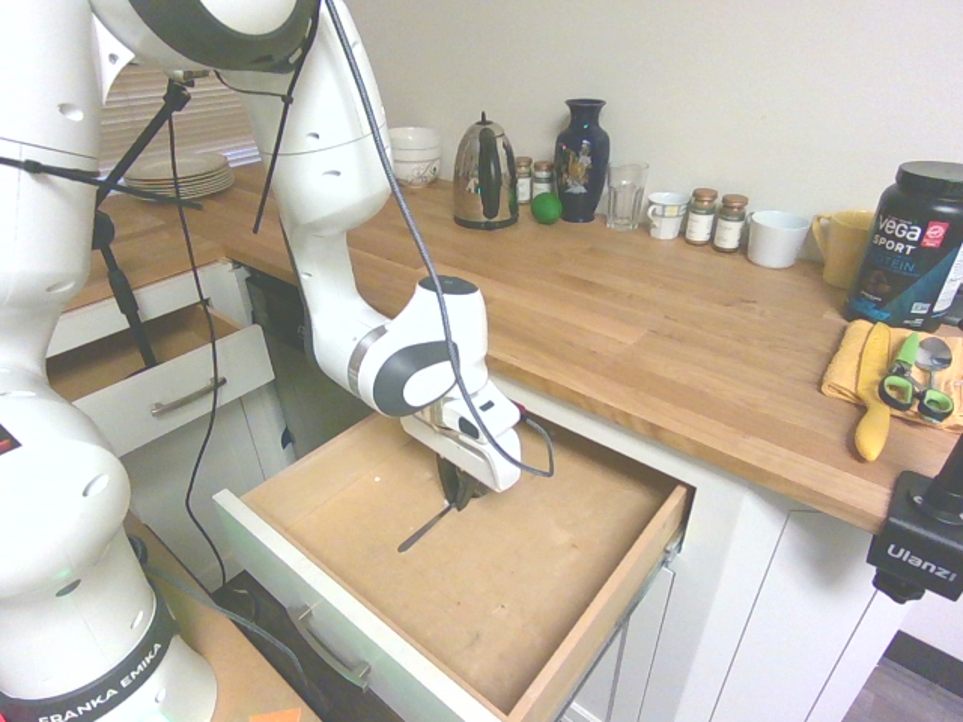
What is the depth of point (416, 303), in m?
0.639
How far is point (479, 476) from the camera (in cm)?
73.6
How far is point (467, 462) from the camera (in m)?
0.745
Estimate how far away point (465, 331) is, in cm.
65.6
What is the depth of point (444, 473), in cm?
80.9
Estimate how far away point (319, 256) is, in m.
0.598
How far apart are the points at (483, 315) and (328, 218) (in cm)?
23.5
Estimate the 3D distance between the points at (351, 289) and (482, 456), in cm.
25.5
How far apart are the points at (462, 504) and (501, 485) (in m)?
0.135
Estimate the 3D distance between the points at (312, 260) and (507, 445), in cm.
30.9
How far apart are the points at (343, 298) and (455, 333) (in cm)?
13.2
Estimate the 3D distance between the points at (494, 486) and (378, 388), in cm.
21.3
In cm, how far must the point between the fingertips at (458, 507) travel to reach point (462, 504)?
1.7
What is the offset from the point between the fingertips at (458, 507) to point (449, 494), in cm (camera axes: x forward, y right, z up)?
-1.7, -1.2, 2.3
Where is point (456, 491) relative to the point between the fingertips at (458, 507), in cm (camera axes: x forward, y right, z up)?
-3.5, -0.1, 3.2
